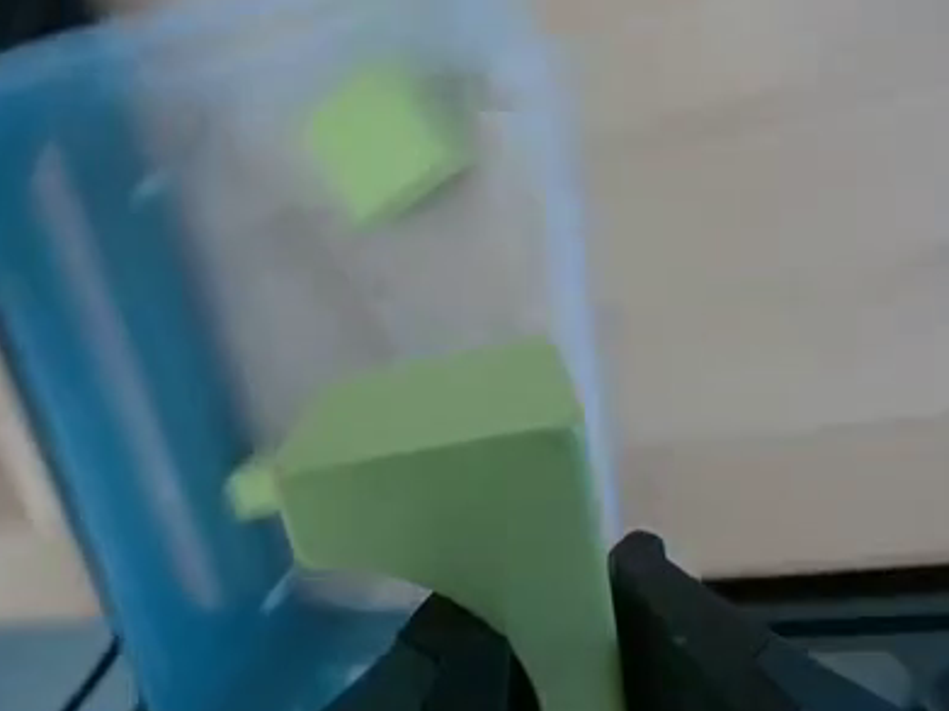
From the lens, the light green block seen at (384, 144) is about 9.4 in away.
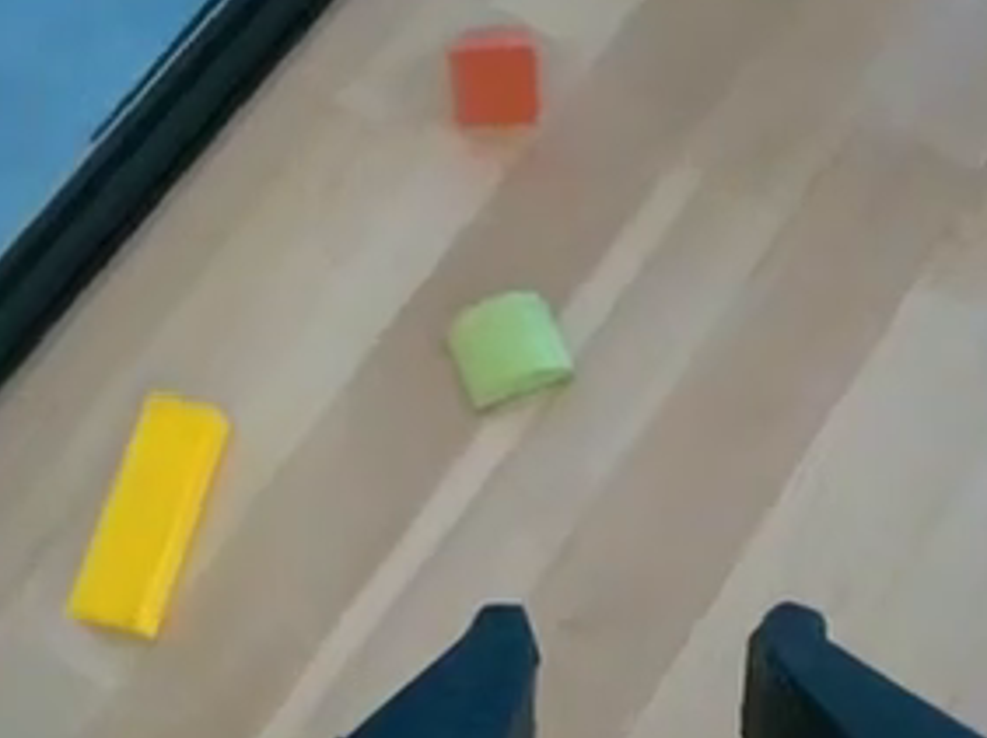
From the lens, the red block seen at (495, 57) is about 15.5 in away.
